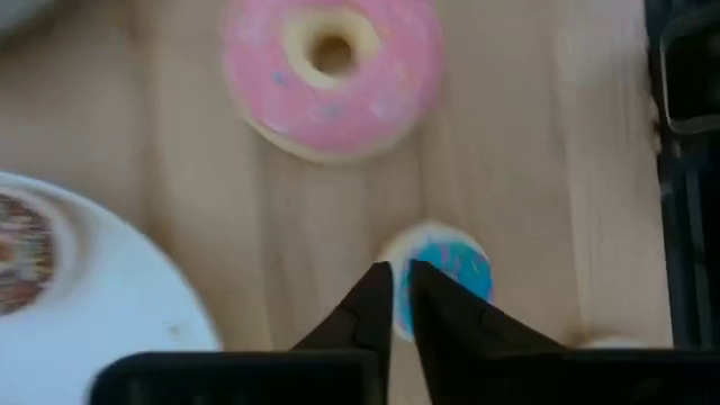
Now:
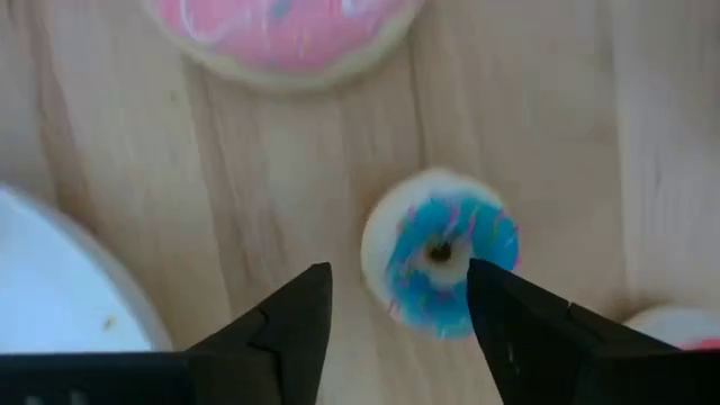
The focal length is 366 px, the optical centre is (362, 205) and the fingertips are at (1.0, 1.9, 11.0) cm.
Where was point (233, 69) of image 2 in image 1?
[295, 148]
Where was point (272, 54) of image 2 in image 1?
[323, 140]
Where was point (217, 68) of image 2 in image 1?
[283, 146]
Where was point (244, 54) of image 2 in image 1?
[305, 139]
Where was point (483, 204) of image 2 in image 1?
[468, 248]
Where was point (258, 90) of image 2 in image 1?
[306, 160]
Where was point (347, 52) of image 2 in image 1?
[373, 141]
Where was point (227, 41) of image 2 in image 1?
[295, 131]
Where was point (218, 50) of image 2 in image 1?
[289, 136]
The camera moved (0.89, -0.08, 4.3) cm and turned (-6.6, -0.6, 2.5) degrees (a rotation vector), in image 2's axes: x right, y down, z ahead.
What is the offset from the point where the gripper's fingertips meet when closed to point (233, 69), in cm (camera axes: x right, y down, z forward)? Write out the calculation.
In image 1: (295, 148)
Lens distortion: small
Corrected for the turn = (295, 148) rotated by (6.6, 0.6, -2.5) degrees = (294, 107)
Shift in x = 294 - 233 = 61 px
Pixels from centre = 294 - 362 = -68 px
Depth = (focal length * move right - pixels from centre * move ahead) / shift = (366 * 0.89 - (-68) * 4.3) / 61 = (325.74 - (-292.4)) / 61 = 618.14 / 61 = 10.1 cm
Right of the camera = (x - centre x) * depth / focal length = (233 - 362) * 10.1 / 366 = -3.6 cm
Down from the camera = (y - centre y) * depth / focal length = (69 - 205) * 10.1 / 366 = -3.8 cm
Offset = (right, down, depth) - fingertips = (-3.6, -3.8, 10.1) - (1.0, 1.9, 11.0) = (-4.6, -5.7, -0.9) cm
Is that point where the fingertips would close? no
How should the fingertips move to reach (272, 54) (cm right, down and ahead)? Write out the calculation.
In image 1: (323, 140)
Lens distortion: small
Corrected for the turn = (323, 140) rotated by (6.6, 0.6, -2.5) degrees = (322, 97)
Shift in x = 322 - 272 = 50 px
Pixels from centre = 322 - 362 = -40 px
Depth = (focal length * move right - pixels from centre * move ahead) / shift = (366 * 0.89 - (-40) * 4.3) / 50 = (325.74 - (-172)) / 50 = 497.74 / 50 = 10.0 cm
Right of the camera = (x - centre x) * depth / focal length = (272 - 362) * 10.0 / 366 = -2.5 cm
Down from the camera = (y - centre y) * depth / focal length = (54 - 205) * 10.0 / 366 = -4.1 cm
Offset = (right, down, depth) - fingertips = (-2.5, -4.1, 10.0) - (1.0, 1.9, 11.0) = (-3.5, -6.0, -1.0) cm
Is that point where the fingertips would close? no
